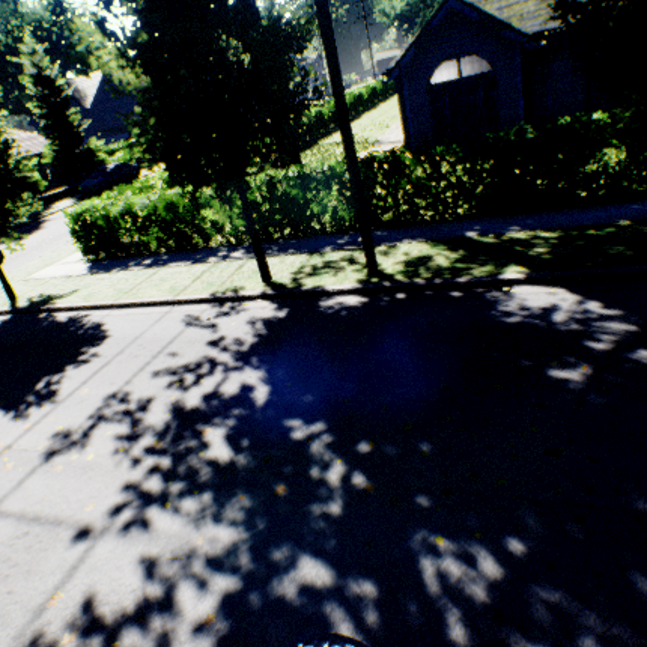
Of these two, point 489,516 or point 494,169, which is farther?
point 494,169

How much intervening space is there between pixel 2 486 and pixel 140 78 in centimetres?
680

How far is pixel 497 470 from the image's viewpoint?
4.83 m

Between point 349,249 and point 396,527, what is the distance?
7308mm

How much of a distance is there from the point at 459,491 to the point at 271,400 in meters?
2.78

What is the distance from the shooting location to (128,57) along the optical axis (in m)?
7.45

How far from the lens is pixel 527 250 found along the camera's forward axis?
877 centimetres

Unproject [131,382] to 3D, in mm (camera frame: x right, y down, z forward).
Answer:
(-3129, 927, 7847)

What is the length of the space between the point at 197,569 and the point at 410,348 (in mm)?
3892

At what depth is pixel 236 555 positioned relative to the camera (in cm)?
460

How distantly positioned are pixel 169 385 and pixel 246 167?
446 centimetres

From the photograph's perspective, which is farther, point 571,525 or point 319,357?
point 319,357

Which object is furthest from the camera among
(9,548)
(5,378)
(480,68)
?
(480,68)

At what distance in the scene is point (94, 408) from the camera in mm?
7398

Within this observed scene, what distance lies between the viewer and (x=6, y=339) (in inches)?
429

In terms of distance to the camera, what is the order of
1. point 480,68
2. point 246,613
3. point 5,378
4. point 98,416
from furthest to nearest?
point 480,68 → point 5,378 → point 98,416 → point 246,613

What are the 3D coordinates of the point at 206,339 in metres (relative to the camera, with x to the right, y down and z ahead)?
(-2.11, 0.24, 8.67)

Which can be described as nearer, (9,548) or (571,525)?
(571,525)

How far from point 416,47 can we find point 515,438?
1618 centimetres

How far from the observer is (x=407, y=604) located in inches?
154

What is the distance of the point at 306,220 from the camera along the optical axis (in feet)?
39.4

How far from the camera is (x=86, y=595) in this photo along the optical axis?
15.0 feet

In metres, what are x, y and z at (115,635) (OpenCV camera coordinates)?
(-1.73, 2.55, 4.18)
